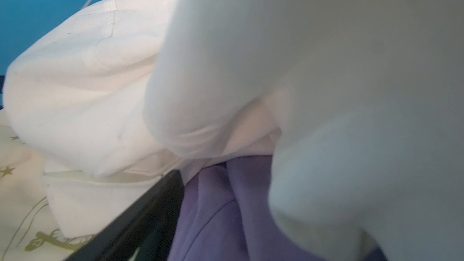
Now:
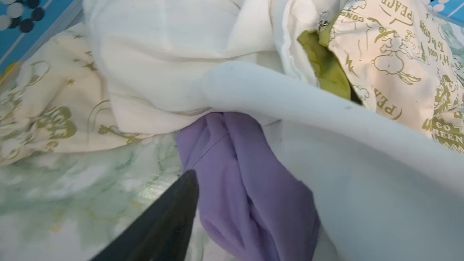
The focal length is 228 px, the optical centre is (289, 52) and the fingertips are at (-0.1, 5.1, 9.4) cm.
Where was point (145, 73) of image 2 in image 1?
[70, 120]
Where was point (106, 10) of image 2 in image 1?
[31, 47]
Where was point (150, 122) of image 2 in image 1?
[105, 208]
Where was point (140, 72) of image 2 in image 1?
[63, 120]
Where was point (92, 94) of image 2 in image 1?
[36, 185]
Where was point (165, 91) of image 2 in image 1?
[97, 140]
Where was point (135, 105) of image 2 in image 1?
[77, 184]
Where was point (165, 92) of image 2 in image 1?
[97, 142]
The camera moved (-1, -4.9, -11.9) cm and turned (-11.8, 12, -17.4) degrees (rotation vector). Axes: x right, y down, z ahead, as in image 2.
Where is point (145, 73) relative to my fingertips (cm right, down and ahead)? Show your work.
In image 1: (70, 120)
Lens distortion: small
Without the rotation = (70, 120) rotated by (11.8, -12, 17.4) degrees = (-50, -11)
Parallax in x = -50 − 145 = -195 px
Pixels from centre = -50 − 289 = -339 px
Depth = (focal length × move right − pixels from centre × move ahead) / parallax = (228 × (-1) − (-339) × (-11.9)) / (-195) = (-228 − 4034.1) / (-195) = -4262.1 / (-195) = 21.9 cm
Right of the camera ≈ -14.0 cm
Down from the camera ≈ 1.9 cm
From the fingertips = (right, down, depth) − fingertips = (-14.0, 1.9, 21.9) − (-0.1, 5.1, 9.4) = (-13.9, -3.2, 12.5) cm
If I closed now, would that point be between the fingertips? no
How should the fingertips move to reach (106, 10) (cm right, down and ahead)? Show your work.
In image 1: (31, 47)
Lens distortion: small
Without the rotation = (31, 47) rotated by (11.8, -12, 17.4) degrees = (-115, -134)
Parallax in x = -115 − 106 = -221 px
Pixels from centre = -115 − 289 = -404 px
Depth = (focal length × move right − pixels from centre × move ahead) / parallax = (228 × (-1) − (-404) × (-11.9)) / (-221) = (-228 − 4807.6) / (-221) = -5035.6 / (-221) = 22.8 cm
Right of the camera ≈ -18.4 cm
Down from the camera ≈ -3.9 cm
From the fingertips = (right, down, depth) − fingertips = (-18.4, -3.9, 22.8) − (-0.1, 5.1, 9.4) = (-18.3, -9.0, 13.4) cm
If I closed now, would that point be between the fingertips? no
